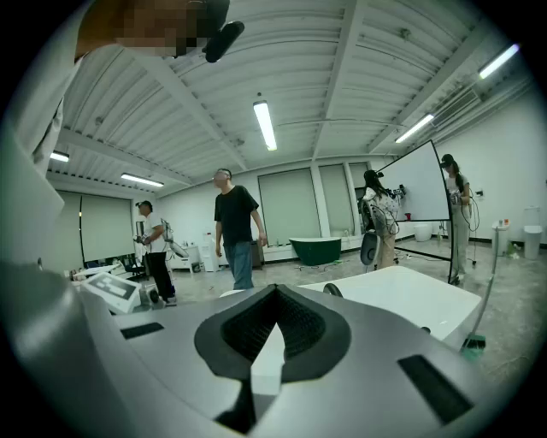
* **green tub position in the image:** (319, 250)
